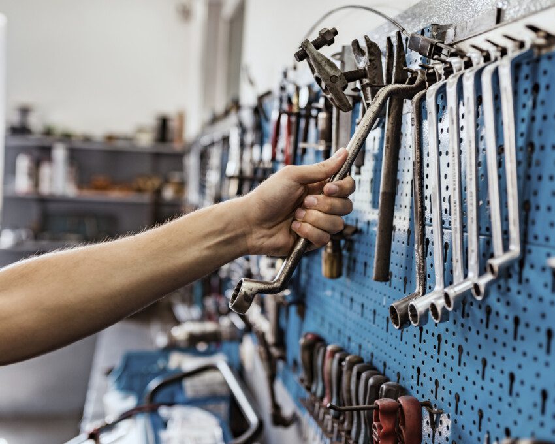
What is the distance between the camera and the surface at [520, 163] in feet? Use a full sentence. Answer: The distance from the camera to the surface at [520, 163] is 3.4 ft.
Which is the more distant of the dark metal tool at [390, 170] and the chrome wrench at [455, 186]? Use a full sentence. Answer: Of the dark metal tool at [390, 170] and the chrome wrench at [455, 186], the one sitting further away is the dark metal tool.
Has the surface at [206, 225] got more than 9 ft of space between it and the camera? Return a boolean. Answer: False
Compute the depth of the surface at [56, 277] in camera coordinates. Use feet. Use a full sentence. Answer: From where the picture was taken, the surface at [56, 277] is about 4.3 ft away.
